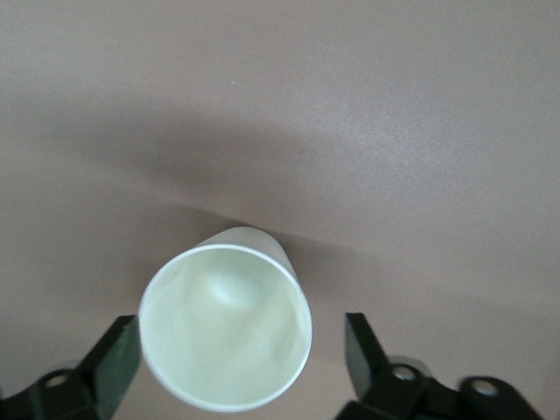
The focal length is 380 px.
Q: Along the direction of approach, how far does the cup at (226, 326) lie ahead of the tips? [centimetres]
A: 5.4 centimetres
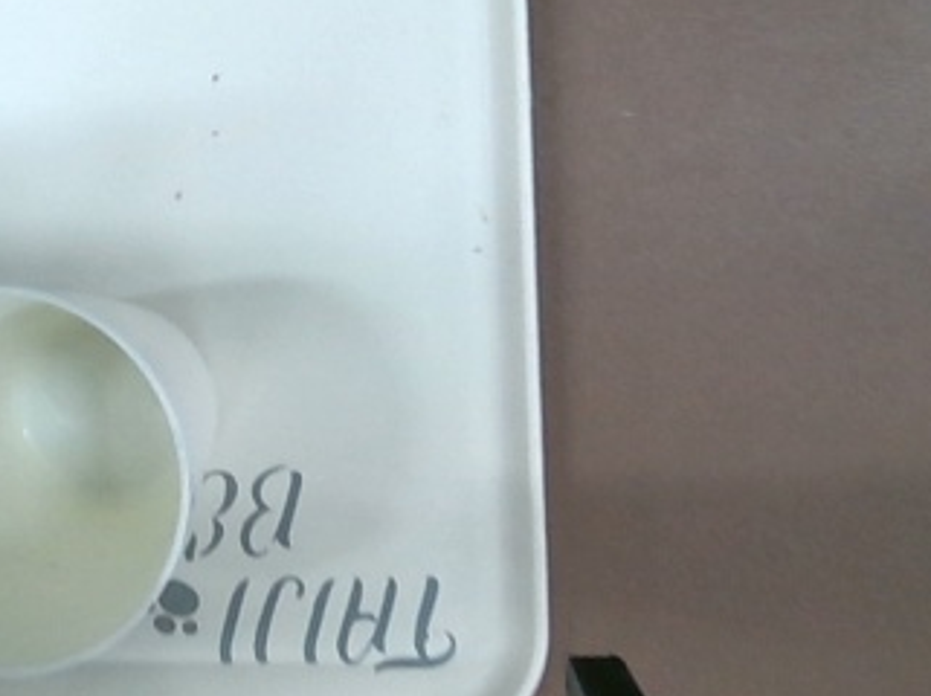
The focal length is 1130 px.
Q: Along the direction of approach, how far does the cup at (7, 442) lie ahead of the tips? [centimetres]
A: 13.0 centimetres
